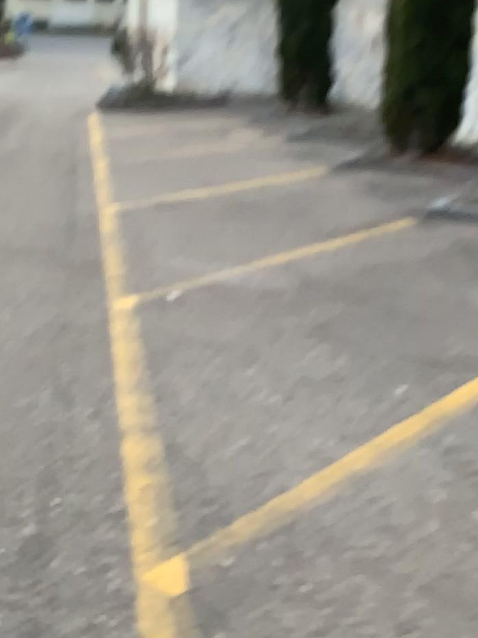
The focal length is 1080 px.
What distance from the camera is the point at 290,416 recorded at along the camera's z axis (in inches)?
172

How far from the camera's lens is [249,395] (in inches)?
181

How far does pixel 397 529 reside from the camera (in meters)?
3.44

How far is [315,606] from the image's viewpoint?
9.76 feet

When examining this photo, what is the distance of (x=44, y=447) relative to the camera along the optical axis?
404 cm

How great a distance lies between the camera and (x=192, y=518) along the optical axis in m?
3.50
